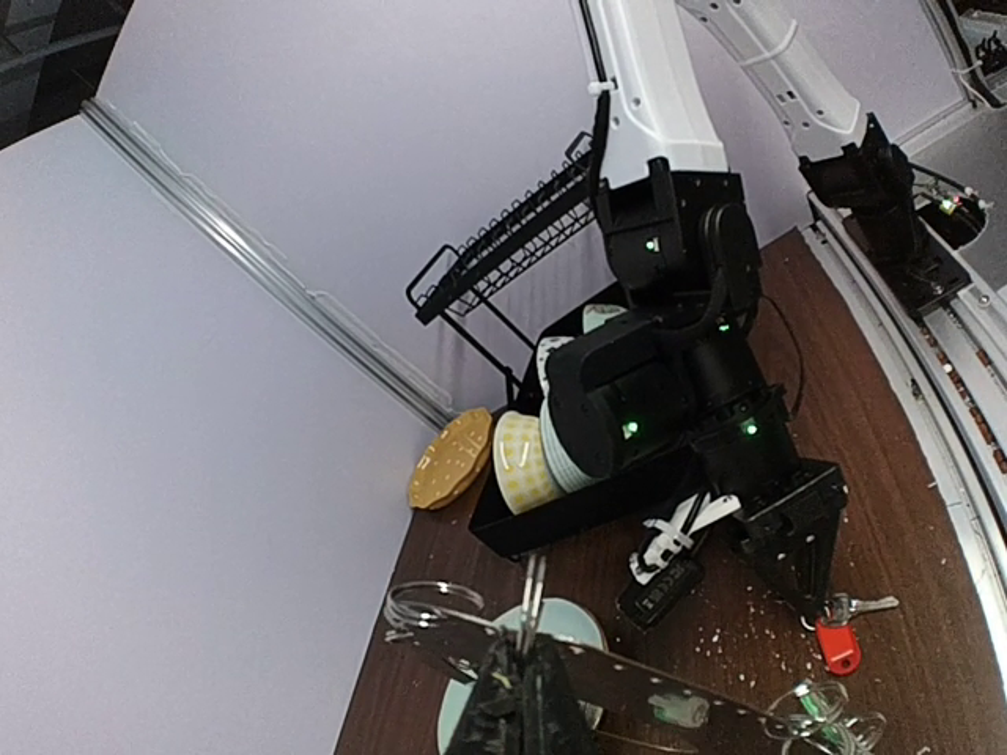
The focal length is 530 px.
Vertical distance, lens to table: 34.2 centimetres
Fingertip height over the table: 27.2 centimetres
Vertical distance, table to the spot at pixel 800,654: 0.0 centimetres
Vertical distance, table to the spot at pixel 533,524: 5.4 centimetres
